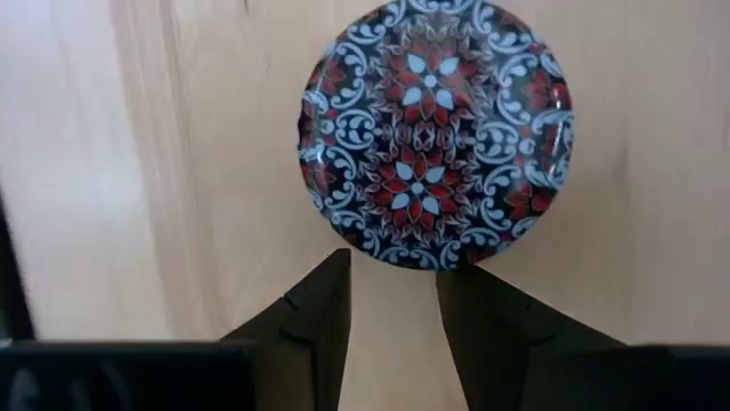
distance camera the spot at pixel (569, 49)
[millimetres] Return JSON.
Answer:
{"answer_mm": 106}
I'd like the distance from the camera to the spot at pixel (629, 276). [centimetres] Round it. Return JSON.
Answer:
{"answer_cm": 11}
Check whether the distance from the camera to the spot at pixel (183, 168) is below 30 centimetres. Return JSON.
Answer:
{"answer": true}
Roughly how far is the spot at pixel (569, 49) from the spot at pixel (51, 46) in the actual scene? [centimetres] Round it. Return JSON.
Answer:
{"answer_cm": 18}
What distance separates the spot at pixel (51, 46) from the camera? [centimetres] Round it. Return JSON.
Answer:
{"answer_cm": 13}
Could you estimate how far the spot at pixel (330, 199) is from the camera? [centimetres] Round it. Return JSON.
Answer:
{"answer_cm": 8}
